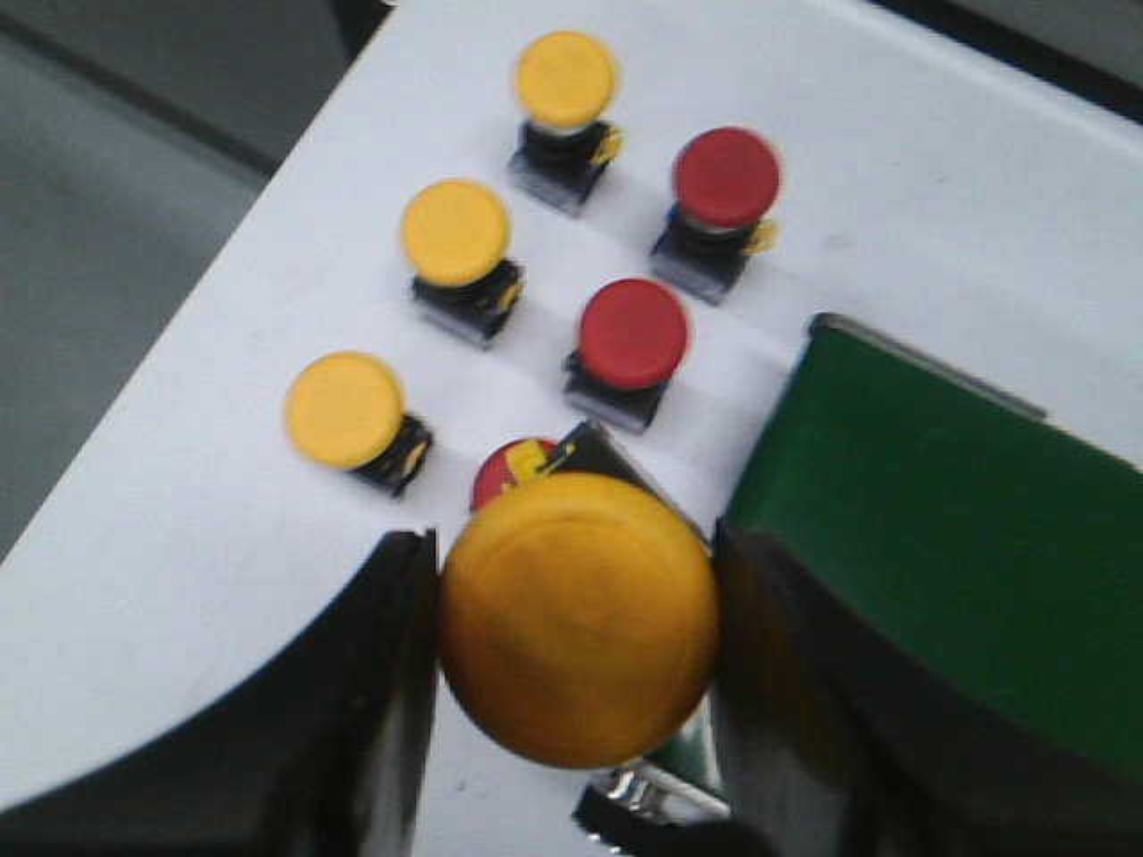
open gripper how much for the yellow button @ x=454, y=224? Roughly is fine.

about 0.04 metres

